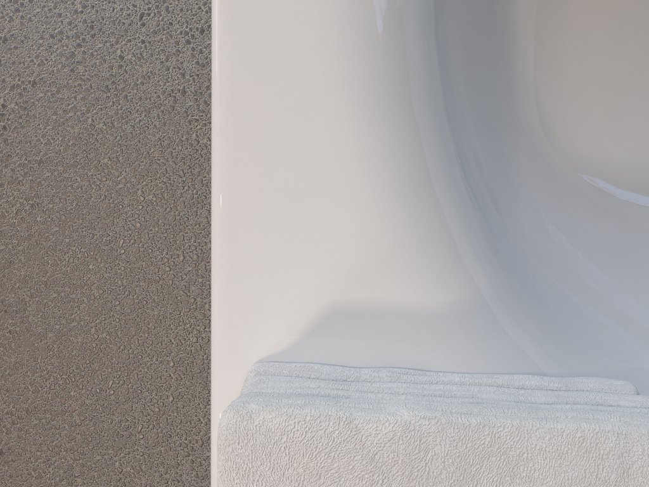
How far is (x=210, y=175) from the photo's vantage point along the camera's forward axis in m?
0.96

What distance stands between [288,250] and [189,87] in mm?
607

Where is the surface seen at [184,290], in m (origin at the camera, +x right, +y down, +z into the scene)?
(-0.24, 0.09, 0.96)

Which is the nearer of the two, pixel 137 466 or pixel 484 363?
pixel 484 363

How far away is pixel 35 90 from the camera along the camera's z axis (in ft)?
3.16

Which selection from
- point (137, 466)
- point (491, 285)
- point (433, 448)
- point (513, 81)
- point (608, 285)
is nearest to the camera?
point (433, 448)

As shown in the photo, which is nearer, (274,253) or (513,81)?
(274,253)

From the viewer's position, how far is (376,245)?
456 millimetres

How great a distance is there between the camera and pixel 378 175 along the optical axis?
46cm

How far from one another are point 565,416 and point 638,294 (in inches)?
19.5

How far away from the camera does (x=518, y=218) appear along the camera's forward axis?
2.49 feet

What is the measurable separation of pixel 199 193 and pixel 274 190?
21.1 inches

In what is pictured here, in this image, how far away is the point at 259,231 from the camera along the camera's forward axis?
46 centimetres

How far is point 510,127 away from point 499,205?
8.0 inches

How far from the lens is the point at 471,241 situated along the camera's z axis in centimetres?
50

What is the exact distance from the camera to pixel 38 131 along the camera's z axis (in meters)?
0.96

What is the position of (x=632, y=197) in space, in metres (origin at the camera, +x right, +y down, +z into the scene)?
(0.51, -0.07, 0.93)

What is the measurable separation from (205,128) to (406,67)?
0.55m

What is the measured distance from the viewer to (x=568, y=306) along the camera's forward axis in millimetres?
643

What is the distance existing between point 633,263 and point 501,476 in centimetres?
61

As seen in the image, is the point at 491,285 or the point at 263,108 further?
the point at 491,285

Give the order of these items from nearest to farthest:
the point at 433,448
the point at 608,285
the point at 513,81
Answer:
the point at 433,448 → the point at 608,285 → the point at 513,81

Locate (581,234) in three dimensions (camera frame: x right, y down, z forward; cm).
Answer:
(38, 0, 83)
